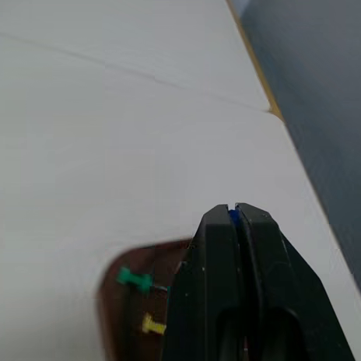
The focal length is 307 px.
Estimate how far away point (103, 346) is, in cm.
12.7
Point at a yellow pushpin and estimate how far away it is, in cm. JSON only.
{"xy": [152, 325], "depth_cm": 13.7}
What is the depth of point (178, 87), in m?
0.281
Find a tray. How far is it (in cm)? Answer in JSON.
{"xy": [124, 311], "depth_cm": 13.4}
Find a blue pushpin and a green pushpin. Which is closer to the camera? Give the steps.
Blue pushpin: pixel (231, 212), depth ≈ 8.7 cm
Green pushpin: pixel (134, 278), depth ≈ 14.2 cm
Depths: 8.7 < 14.2
Closer to the camera: blue pushpin
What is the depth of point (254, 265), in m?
0.065
